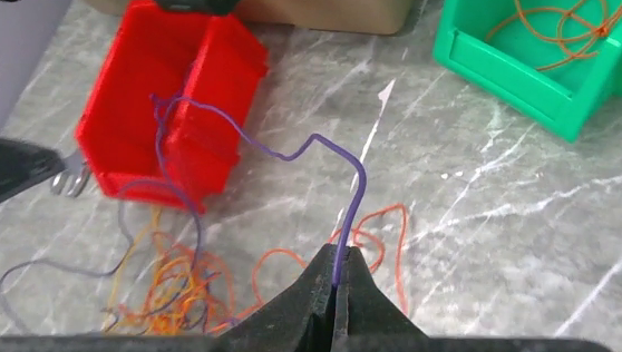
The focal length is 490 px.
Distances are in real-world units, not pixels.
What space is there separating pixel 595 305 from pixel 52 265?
0.494 meters

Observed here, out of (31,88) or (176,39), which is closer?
(176,39)

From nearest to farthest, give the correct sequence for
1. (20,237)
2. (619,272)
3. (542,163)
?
(619,272) < (542,163) < (20,237)

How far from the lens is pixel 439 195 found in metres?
0.342

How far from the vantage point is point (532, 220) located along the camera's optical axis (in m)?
0.305

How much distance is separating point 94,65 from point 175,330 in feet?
1.179

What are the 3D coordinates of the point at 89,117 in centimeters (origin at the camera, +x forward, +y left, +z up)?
(43.8, 18.9, 5.0)

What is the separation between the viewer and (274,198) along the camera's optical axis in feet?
1.349

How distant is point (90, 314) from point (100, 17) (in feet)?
1.235

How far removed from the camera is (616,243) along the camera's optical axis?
0.907 ft

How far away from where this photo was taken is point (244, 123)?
18.03 inches

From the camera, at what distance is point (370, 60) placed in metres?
0.416

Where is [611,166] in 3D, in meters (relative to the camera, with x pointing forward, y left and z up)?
(0.294, -0.194, 0.006)

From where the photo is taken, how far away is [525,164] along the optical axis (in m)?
0.321

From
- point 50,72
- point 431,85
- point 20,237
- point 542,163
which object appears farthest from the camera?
point 50,72

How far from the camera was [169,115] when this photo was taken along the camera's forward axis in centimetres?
50.2

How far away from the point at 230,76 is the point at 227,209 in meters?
0.115

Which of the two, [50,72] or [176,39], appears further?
[50,72]

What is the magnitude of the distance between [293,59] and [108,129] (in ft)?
0.585

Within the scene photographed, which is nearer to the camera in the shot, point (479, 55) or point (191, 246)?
point (479, 55)

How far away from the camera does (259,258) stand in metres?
0.397

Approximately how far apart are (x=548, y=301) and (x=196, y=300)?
275 mm

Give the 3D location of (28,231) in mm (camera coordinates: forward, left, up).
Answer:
(552, 305, -61)
